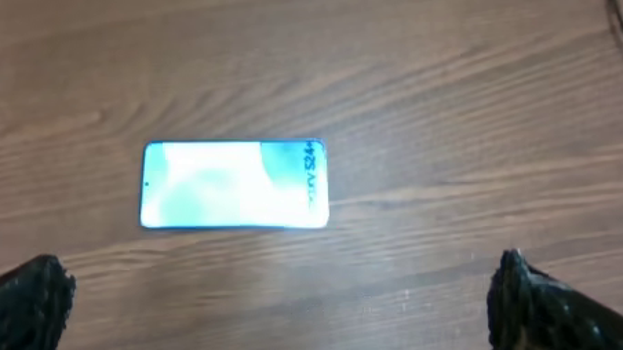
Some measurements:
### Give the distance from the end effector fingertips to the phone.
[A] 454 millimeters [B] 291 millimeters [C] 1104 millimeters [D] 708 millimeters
[B]

